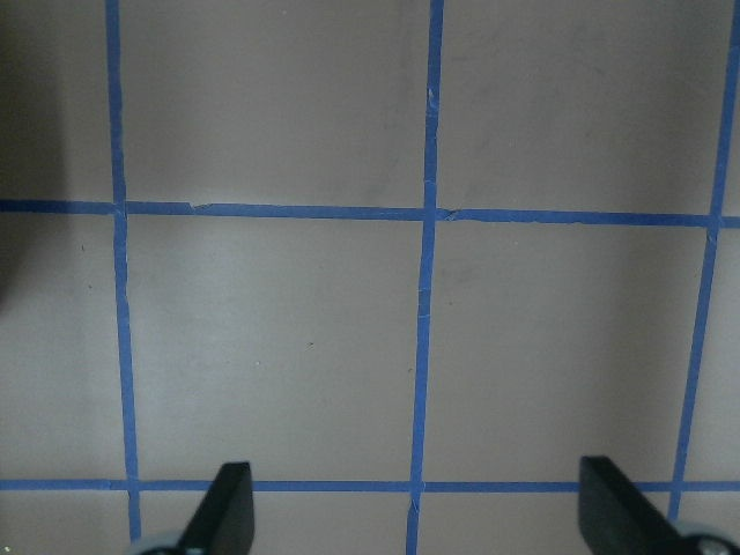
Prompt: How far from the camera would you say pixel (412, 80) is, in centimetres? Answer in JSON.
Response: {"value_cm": 42.0}

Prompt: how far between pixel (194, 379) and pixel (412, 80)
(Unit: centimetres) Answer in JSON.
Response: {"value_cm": 30.3}

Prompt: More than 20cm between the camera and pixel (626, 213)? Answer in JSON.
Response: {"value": true}

